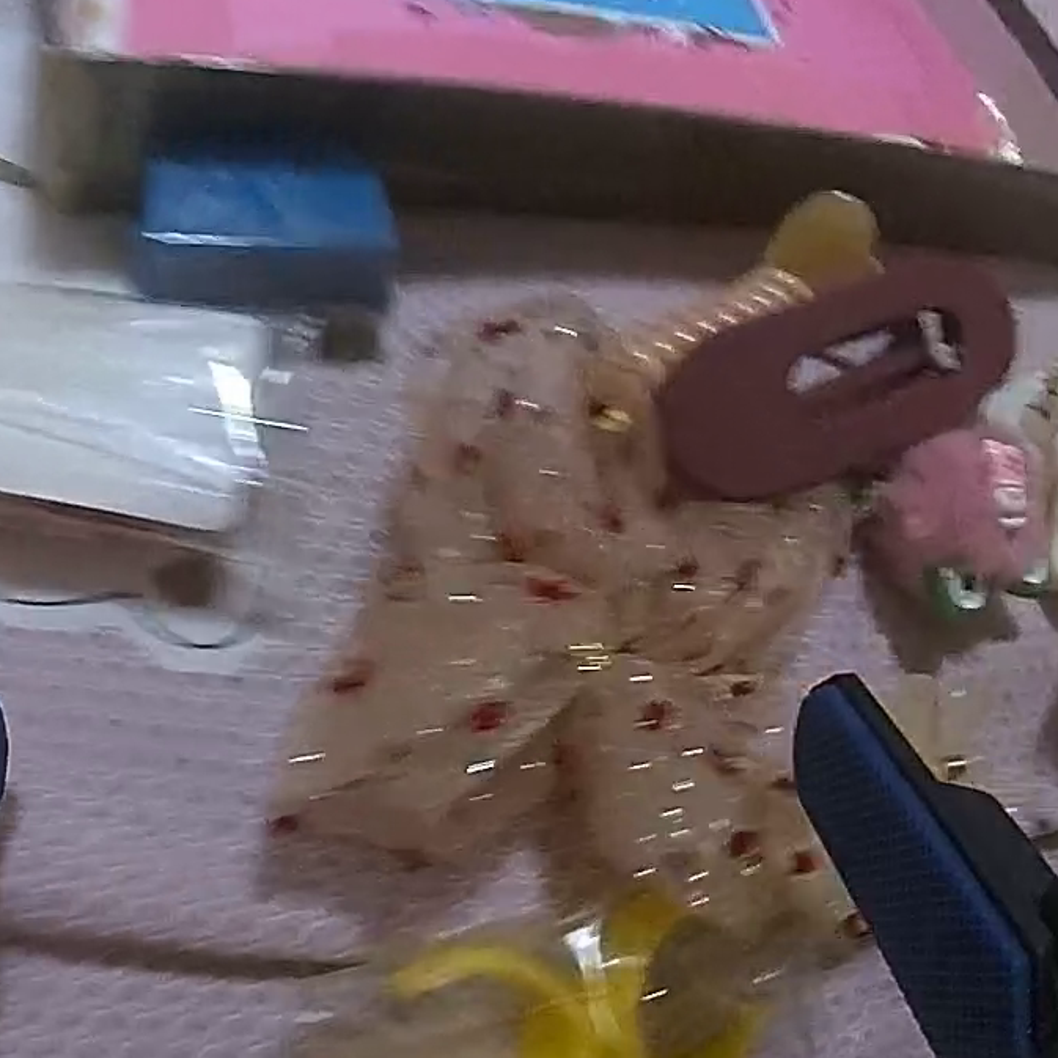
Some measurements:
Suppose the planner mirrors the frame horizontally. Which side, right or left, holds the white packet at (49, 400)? right
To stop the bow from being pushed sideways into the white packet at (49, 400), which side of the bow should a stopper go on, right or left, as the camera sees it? left
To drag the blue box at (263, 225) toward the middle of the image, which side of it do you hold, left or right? right
